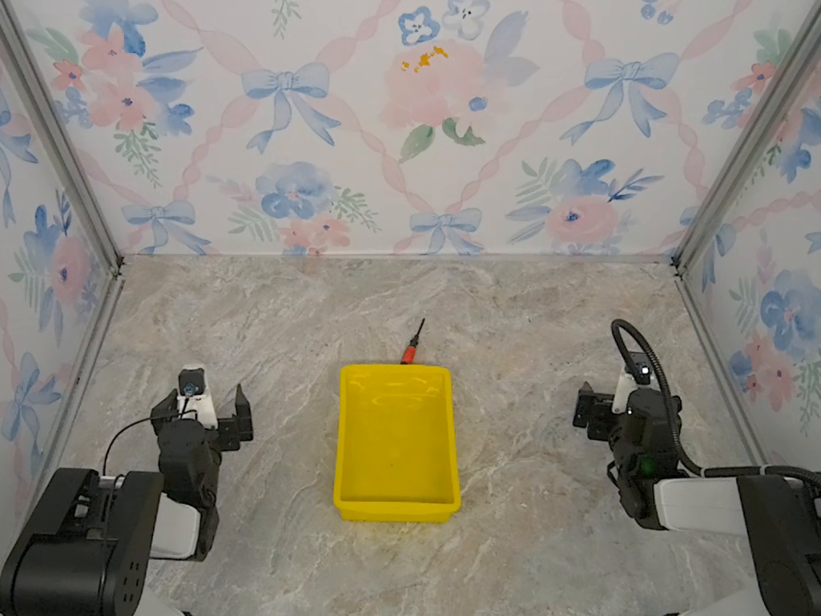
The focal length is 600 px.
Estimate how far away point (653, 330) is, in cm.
111.5
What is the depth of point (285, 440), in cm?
97.2
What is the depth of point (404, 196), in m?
1.149
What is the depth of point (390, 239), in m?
1.234
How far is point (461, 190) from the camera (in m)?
1.139
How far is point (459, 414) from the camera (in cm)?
100.3
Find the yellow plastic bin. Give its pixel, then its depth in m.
(396, 454), 0.955 m
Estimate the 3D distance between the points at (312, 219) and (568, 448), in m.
0.635
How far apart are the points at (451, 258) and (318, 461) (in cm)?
52.8
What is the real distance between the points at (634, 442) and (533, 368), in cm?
32.2
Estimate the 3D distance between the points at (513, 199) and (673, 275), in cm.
38.3
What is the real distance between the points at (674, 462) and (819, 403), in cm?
34.4
